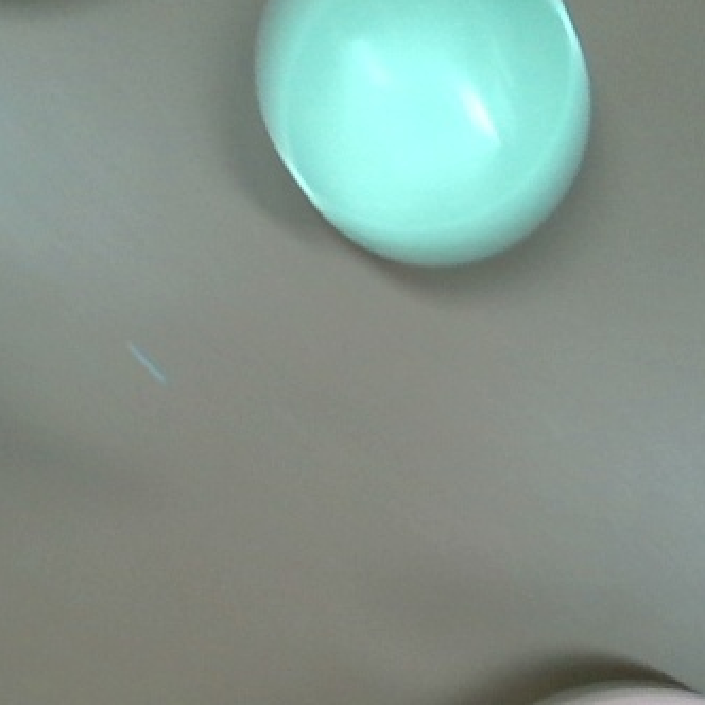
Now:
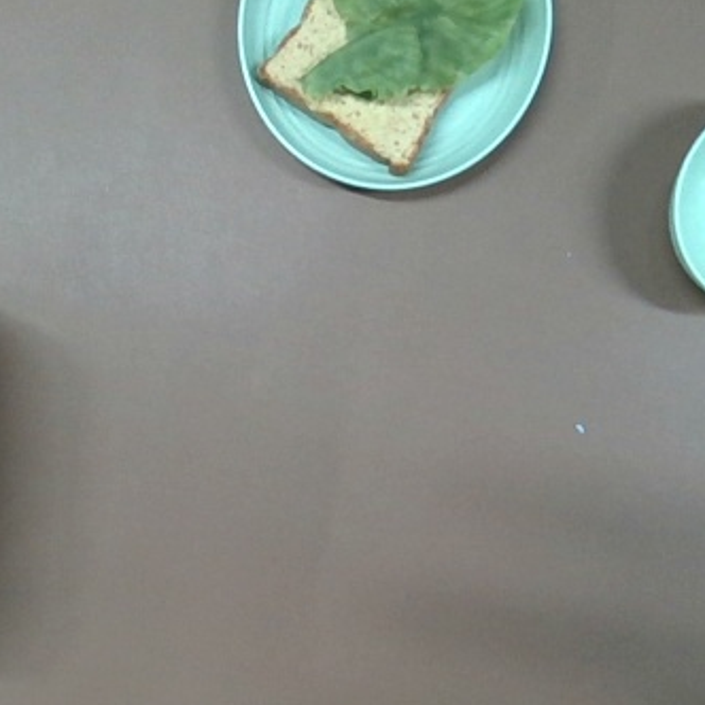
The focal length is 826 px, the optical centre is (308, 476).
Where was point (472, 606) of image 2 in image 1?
out of view
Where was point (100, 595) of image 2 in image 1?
out of view
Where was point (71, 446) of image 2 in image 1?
out of view
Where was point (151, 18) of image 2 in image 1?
out of view
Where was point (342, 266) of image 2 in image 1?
out of view
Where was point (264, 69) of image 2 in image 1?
out of view
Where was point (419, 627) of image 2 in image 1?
out of view
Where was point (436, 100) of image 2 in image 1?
out of view
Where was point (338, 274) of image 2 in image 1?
out of view
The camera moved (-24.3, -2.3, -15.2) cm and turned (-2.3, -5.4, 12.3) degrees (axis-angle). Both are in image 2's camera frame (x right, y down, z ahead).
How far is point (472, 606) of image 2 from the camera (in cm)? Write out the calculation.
Match in image 1: out of view, so can't triangulate
Depth ≈ 59.6 cm
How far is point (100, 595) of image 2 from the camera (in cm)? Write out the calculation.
Match in image 1: out of view, so can't triangulate
Depth ≈ 62.0 cm
